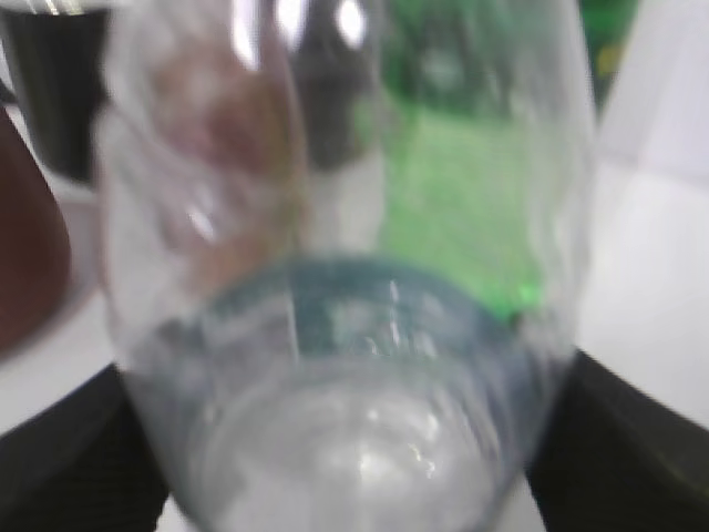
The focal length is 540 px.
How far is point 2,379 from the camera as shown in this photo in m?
0.175

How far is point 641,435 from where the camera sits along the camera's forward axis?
0.074 metres

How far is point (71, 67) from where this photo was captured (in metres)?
0.237

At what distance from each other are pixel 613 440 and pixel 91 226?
0.225m

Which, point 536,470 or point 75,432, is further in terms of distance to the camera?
point 536,470

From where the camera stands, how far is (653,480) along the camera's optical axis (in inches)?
2.56

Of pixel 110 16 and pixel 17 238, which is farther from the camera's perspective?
pixel 110 16

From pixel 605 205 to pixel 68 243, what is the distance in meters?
0.244

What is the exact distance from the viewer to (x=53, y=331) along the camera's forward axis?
191mm

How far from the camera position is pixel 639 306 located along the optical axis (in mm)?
213

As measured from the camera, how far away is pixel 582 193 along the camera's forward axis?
10.57 inches

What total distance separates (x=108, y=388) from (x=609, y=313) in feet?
0.598

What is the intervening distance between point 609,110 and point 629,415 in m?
0.244

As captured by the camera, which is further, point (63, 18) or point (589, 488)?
point (63, 18)

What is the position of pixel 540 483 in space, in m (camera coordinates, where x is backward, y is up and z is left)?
(-0.103, -0.045, -0.034)

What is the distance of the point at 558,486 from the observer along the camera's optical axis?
0.309 ft

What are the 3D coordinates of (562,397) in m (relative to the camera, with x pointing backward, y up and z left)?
(-0.091, -0.025, -0.034)
